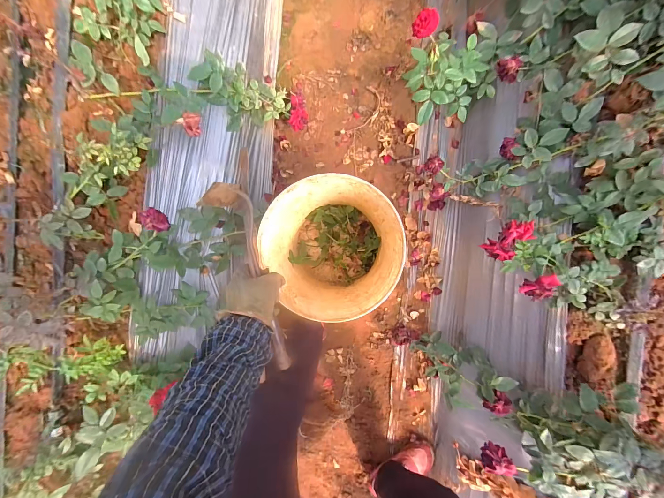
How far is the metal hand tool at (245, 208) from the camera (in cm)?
49.6
